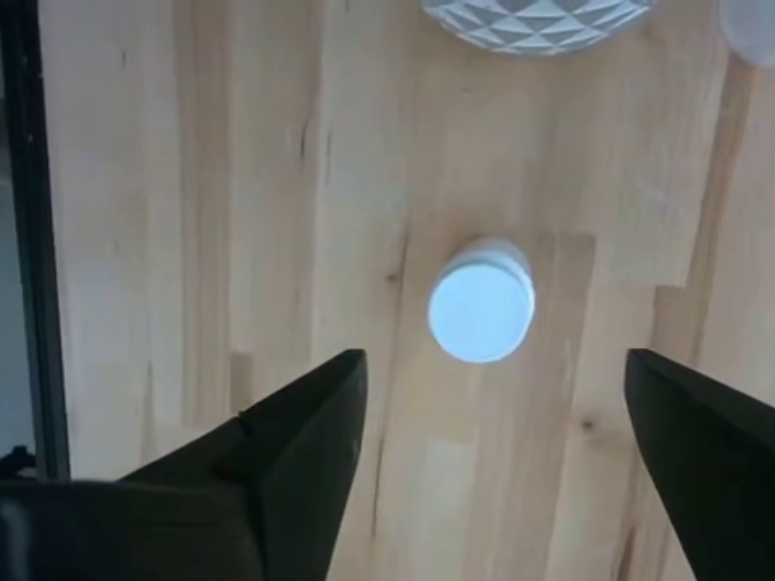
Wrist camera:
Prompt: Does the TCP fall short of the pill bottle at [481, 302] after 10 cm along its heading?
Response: No.

